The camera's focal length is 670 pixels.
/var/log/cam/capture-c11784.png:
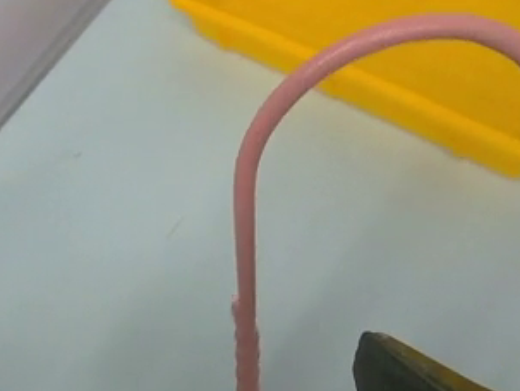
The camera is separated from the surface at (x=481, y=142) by 531 mm.
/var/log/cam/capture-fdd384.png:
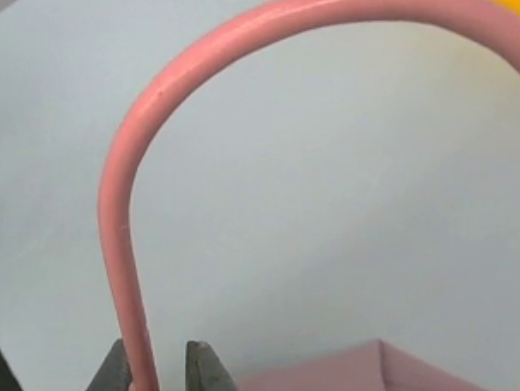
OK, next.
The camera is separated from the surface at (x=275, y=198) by 565 mm.
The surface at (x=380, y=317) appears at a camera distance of 501 mm.
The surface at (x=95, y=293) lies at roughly 547 mm from the camera.
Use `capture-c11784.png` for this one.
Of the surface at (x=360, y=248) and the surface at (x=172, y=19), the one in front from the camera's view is the surface at (x=360, y=248).
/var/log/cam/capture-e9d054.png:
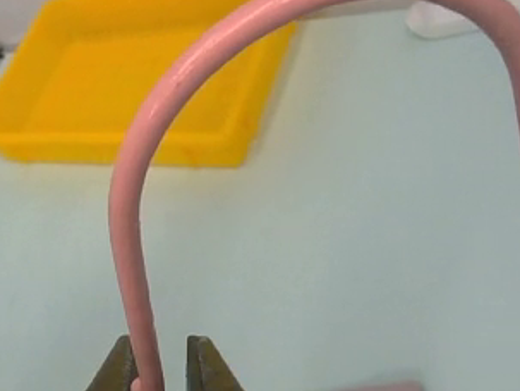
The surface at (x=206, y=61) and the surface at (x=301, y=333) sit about 504 mm from each other.
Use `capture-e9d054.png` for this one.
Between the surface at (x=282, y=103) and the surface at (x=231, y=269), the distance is 200 mm.
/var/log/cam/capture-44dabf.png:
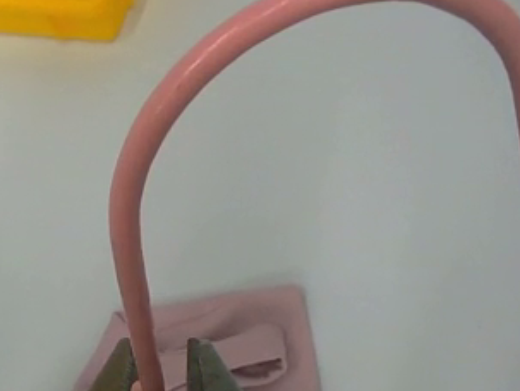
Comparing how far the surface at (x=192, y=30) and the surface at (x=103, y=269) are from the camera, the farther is the surface at (x=192, y=30).
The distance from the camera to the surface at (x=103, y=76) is 604 mm.
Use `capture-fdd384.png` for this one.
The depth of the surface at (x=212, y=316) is 521 mm.
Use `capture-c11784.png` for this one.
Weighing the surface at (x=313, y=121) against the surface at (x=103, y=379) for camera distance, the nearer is the surface at (x=103, y=379).
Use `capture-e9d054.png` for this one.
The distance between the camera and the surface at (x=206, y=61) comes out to 84 mm.
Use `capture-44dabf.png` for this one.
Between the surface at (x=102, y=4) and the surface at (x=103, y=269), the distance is 221 mm.
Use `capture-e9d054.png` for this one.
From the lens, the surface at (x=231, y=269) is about 631 mm away.
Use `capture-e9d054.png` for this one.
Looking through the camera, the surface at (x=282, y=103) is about 734 mm away.
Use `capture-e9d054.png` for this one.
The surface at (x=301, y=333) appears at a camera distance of 568 mm.
